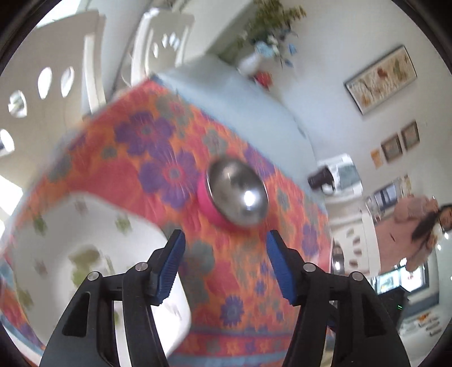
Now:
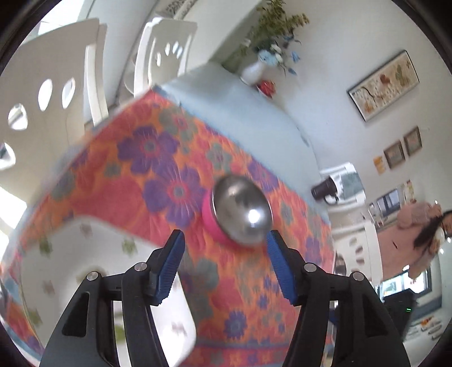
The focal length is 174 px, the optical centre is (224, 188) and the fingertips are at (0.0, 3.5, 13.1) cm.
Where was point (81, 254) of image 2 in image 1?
[76, 231]
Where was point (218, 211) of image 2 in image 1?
[214, 193]
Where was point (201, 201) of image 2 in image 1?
[197, 184]
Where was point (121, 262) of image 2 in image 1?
[116, 240]
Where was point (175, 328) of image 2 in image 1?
[168, 308]
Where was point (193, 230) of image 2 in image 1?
[189, 211]
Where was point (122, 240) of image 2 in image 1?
[116, 217]
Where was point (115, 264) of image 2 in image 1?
[109, 241]
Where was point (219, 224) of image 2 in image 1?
[215, 205]
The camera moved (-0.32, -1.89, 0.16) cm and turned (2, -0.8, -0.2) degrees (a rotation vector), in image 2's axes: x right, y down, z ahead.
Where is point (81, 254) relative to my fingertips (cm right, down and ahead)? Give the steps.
Match in image 1: (76, 231)
Lens distortion: too large to triangulate
Depth ≈ 13.4 cm
Right of the camera ≈ -15.8 cm
Down from the camera ≈ 7.4 cm
From the fingertips = (right, down, depth) − fingertips = (-15.8, 7.4, 13.4) − (0.0, 3.5, 13.1) = (-15.8, 3.9, 0.3) cm
Between the fingers? no
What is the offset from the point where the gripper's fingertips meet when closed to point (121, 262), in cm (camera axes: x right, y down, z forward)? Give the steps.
Match in image 1: (116, 240)
Lens distortion: too large to triangulate
Depth ≈ 15.3 cm
Right of the camera ≈ -11.1 cm
Down from the camera ≈ 8.1 cm
From the fingertips = (right, down, depth) − fingertips = (-11.1, 8.1, 15.3) − (0.0, 3.5, 13.1) = (-11.1, 4.6, 2.2) cm
Between the fingers? no
